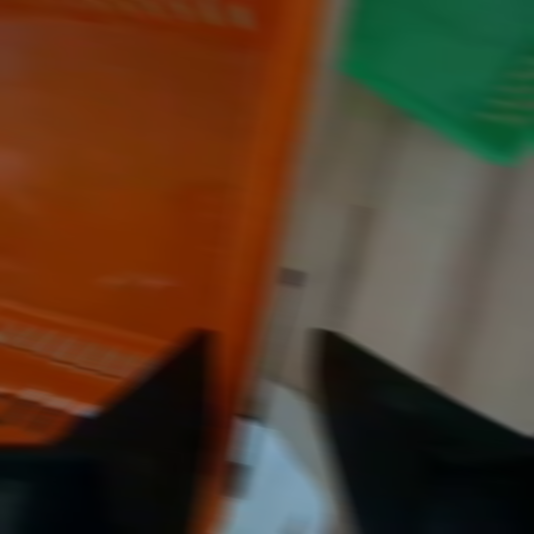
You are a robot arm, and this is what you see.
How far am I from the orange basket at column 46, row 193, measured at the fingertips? 0.112 m
